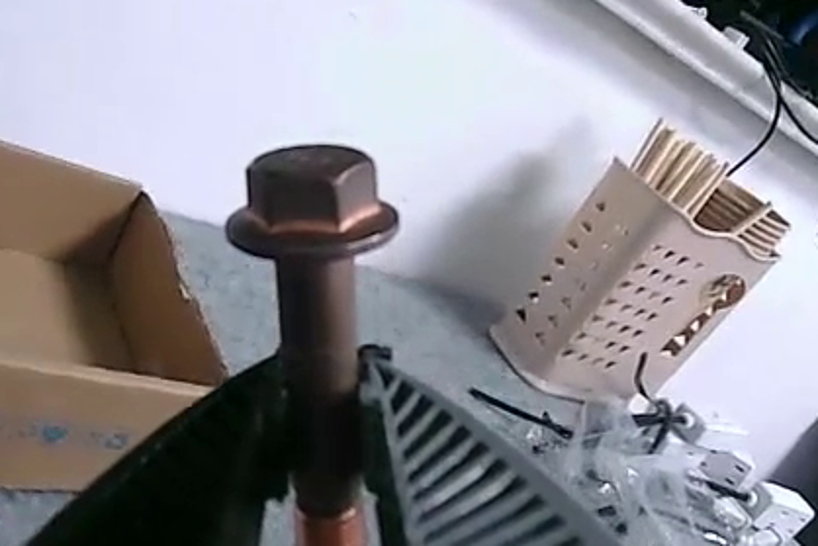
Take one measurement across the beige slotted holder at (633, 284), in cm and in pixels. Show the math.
Actual size ≈ 19.0 cm
Edge pixels: (559, 394), (705, 196)
Apparent size = √((705 - 559)² + (394 - 196)²) = 246 px
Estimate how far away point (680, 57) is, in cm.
65.7
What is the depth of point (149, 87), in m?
0.487
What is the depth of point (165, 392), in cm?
29.2
